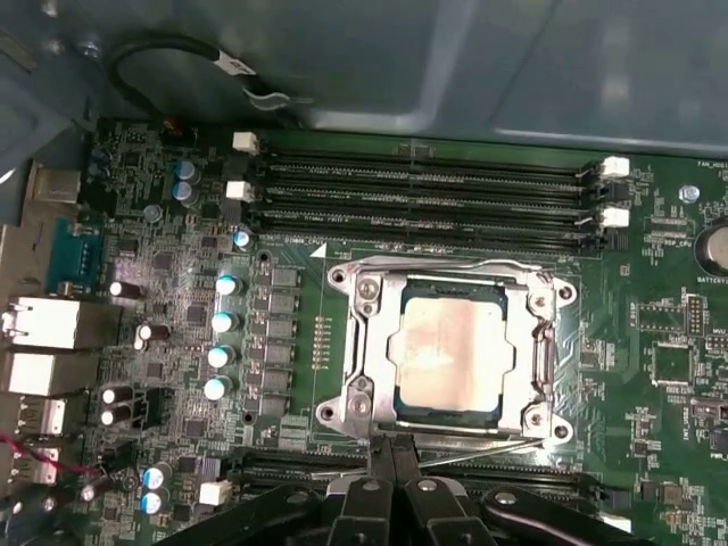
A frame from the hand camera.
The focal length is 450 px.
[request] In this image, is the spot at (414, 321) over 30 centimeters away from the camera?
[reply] Nope.
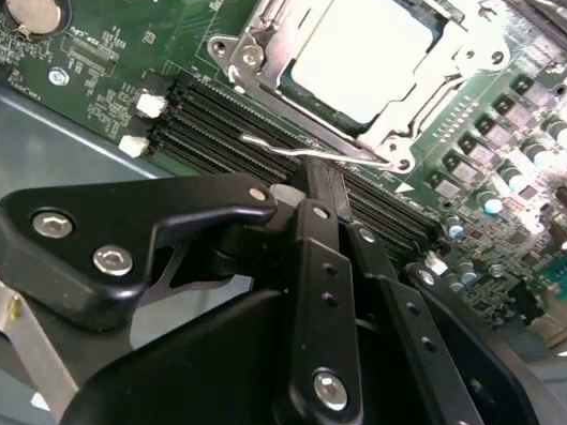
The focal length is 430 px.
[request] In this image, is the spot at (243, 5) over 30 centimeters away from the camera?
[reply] Nope.
